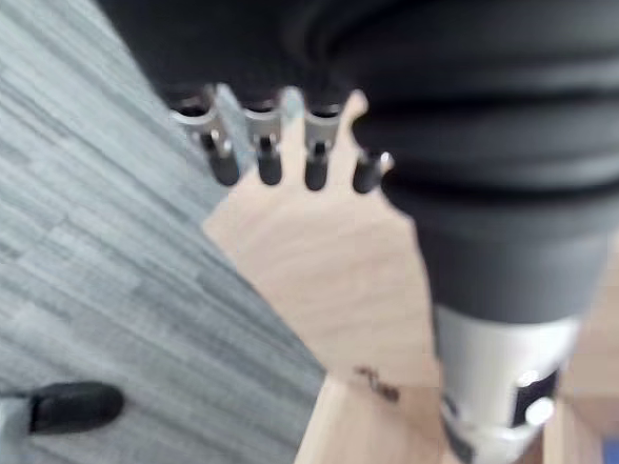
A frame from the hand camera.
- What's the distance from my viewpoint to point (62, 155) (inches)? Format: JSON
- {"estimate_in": 22.1}
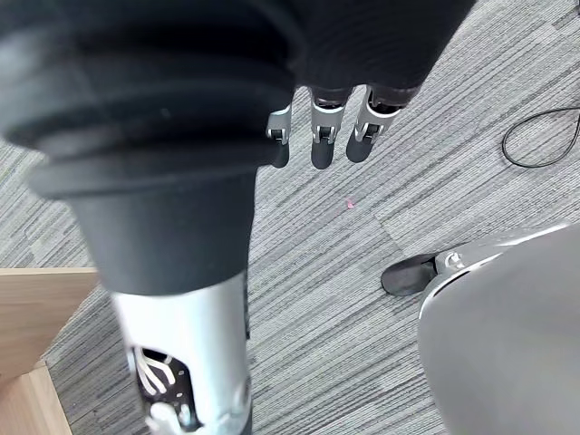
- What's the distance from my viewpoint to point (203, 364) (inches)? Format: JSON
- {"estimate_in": 2.2}
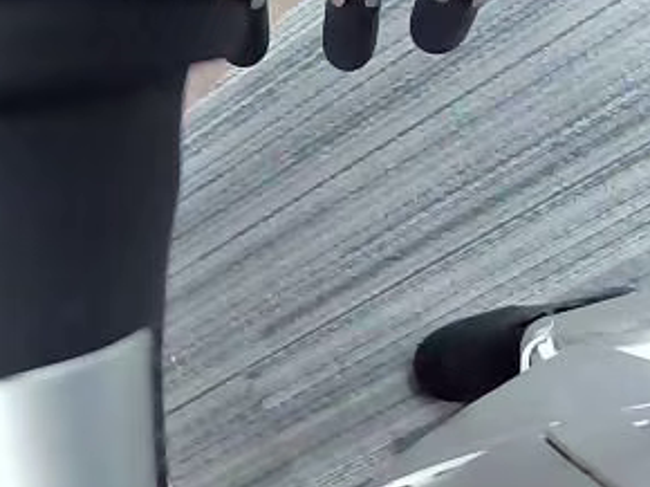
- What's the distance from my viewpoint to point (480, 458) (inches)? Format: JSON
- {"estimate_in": 4.1}
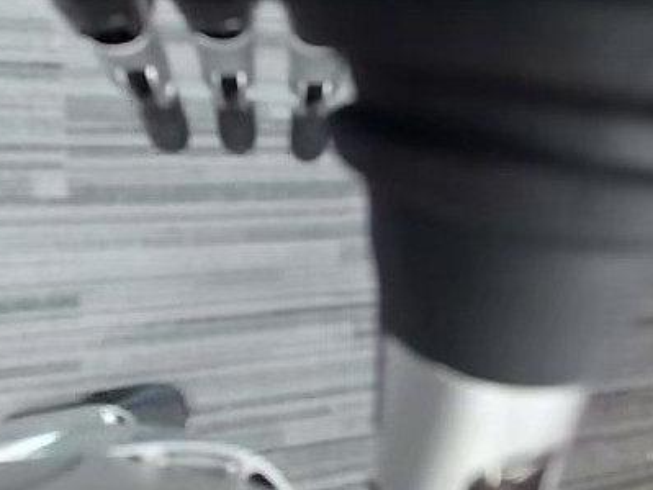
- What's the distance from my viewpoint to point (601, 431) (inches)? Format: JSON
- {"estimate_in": 28.4}
